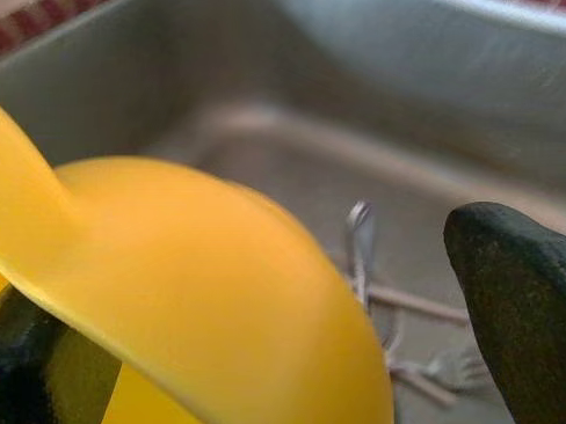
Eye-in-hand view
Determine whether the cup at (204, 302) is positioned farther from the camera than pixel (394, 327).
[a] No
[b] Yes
a
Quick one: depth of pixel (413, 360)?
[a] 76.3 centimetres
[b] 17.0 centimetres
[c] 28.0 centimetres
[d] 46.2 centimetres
c
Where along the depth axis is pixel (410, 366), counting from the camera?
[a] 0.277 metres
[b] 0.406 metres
a
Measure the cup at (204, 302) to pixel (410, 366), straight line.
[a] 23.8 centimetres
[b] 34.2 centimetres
a
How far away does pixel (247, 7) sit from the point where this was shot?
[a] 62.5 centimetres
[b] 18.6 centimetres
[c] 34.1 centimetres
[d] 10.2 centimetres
c
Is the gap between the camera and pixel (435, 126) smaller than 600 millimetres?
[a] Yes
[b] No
a
